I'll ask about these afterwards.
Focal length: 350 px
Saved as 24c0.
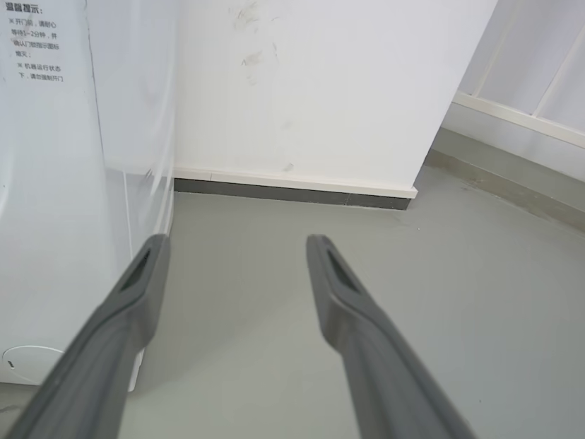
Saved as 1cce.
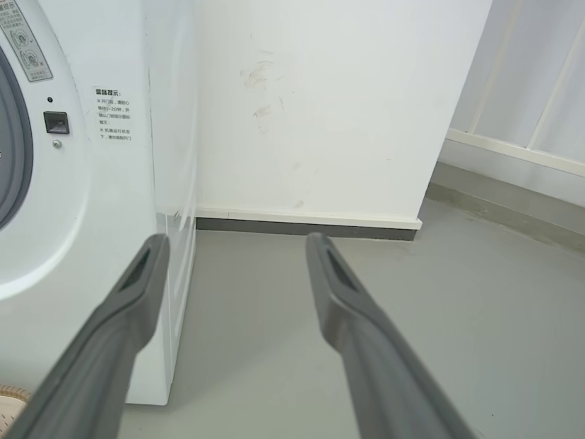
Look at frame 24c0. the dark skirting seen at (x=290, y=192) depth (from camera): 1014 millimetres.
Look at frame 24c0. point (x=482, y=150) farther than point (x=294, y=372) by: 871 millimetres.
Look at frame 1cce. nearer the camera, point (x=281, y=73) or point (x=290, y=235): Point (x=281, y=73).
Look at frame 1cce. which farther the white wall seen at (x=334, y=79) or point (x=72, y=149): The white wall seen at (x=334, y=79).
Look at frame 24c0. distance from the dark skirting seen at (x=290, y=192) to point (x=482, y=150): 881 millimetres.
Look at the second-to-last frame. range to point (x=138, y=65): 356 millimetres.
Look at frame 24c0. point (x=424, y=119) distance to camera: 953 millimetres.
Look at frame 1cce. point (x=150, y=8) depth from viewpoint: 284 millimetres.
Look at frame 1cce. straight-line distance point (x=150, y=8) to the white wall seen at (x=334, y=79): 692 millimetres.
